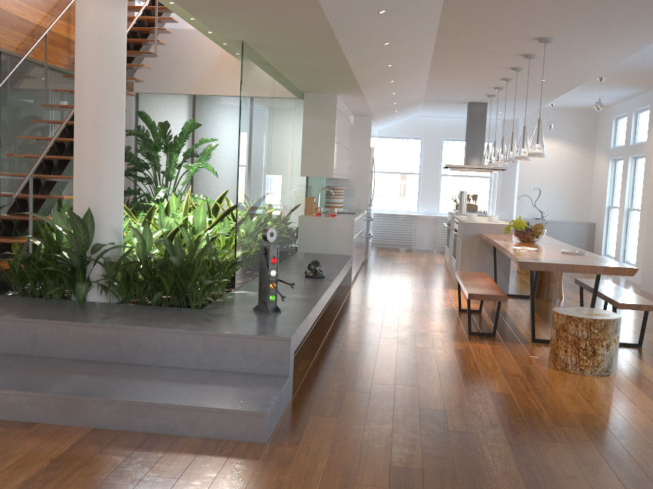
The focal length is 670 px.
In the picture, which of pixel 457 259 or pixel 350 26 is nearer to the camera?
pixel 350 26

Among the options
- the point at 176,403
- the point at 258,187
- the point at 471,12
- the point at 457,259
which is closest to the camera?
the point at 176,403

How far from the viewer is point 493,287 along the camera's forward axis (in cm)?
588

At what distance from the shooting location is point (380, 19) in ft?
15.2

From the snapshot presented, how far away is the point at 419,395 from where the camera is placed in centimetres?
400

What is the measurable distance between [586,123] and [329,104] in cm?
612

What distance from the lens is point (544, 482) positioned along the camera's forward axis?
288cm

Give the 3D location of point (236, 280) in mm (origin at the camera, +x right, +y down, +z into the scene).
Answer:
(-702, 279, 5219)

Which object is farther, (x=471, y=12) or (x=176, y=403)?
(x=471, y=12)

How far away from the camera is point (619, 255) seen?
10.3 meters

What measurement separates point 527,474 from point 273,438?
1183 mm

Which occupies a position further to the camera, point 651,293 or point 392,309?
point 651,293

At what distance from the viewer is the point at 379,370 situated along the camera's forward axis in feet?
14.8

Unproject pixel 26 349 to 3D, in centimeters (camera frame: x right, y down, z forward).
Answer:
(-175, 61, 392)

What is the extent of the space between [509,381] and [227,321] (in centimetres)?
187

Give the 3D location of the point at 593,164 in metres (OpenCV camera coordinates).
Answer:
(4.78, -1.43, 11.94)

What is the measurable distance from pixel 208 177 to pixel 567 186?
6.72 metres

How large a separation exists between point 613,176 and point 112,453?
33.1 ft

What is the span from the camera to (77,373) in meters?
3.62

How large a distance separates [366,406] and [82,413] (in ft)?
4.90

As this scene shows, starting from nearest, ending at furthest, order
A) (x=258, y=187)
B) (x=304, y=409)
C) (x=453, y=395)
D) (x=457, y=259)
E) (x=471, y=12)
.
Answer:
1. (x=304, y=409)
2. (x=453, y=395)
3. (x=471, y=12)
4. (x=258, y=187)
5. (x=457, y=259)

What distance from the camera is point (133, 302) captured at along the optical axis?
4707 millimetres

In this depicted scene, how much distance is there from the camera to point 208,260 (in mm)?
4966
